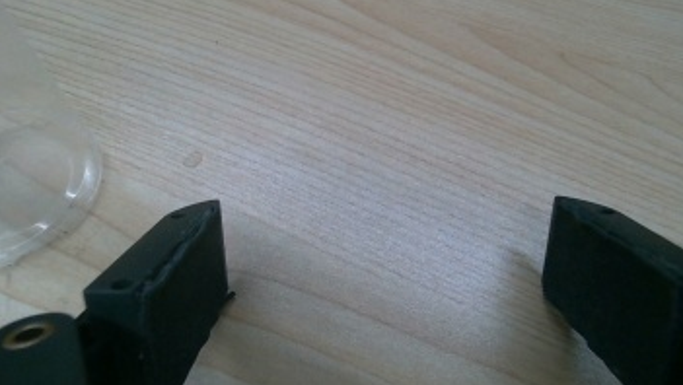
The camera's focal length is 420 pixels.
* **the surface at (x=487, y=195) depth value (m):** 0.113
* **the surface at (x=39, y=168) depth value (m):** 0.120
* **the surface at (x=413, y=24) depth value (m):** 0.147
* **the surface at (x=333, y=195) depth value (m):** 0.114
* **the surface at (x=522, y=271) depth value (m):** 0.103
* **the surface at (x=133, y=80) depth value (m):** 0.136
